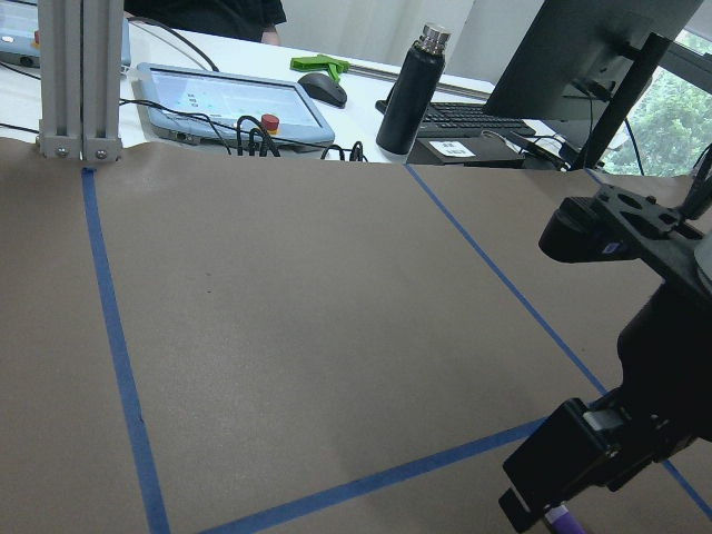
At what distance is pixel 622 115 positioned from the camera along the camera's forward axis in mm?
981

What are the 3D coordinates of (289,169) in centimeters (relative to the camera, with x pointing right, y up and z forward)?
(-7.8, 11.7, 60.7)

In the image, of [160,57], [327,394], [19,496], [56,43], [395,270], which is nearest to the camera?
[19,496]

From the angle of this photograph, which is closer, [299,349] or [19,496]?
[19,496]

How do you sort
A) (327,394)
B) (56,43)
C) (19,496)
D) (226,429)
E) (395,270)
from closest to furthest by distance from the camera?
(19,496) < (226,429) < (327,394) < (56,43) < (395,270)

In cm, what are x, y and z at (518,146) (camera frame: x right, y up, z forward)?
(34.2, 25.8, 108.3)

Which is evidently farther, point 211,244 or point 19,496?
point 211,244

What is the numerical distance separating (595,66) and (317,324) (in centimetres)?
82.4

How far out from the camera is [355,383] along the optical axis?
0.395 meters

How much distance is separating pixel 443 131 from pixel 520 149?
0.542 feet

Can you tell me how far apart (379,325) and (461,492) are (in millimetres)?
153

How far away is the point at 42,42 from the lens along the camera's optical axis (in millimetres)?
413

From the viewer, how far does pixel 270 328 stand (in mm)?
411

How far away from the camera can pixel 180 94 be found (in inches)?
32.87

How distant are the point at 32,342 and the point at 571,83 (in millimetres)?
953

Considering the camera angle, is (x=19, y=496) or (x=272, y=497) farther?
(x=272, y=497)

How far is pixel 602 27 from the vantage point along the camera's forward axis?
34.66 inches

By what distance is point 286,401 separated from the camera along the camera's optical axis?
364 millimetres

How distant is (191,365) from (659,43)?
3.189 feet

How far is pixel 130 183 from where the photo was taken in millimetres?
491

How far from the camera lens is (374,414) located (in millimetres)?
379

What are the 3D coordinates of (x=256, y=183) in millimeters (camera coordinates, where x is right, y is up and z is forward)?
(-108, 94, 562)
